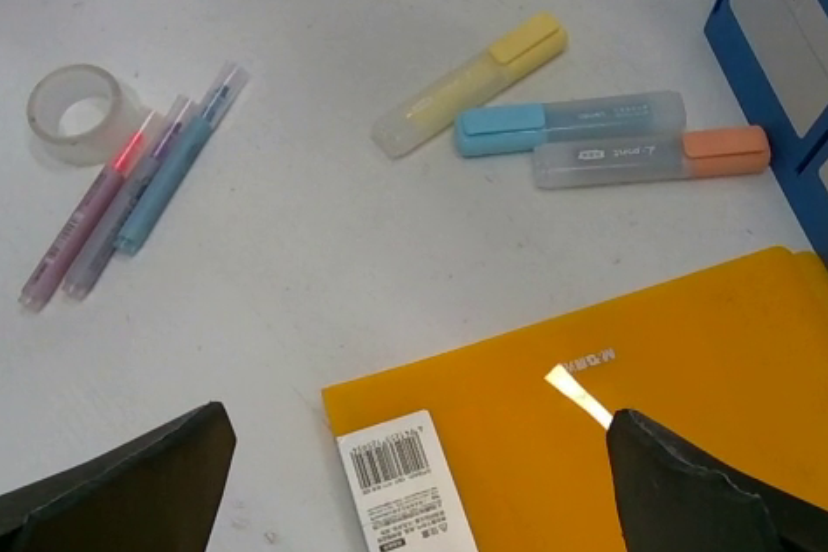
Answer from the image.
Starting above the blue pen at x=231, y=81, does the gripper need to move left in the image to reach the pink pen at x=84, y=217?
yes
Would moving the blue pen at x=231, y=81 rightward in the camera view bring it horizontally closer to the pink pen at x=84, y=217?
no
